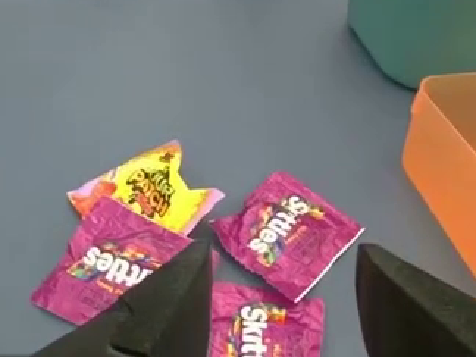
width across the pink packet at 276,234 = 0.069 m.
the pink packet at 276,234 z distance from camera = 0.292 m.
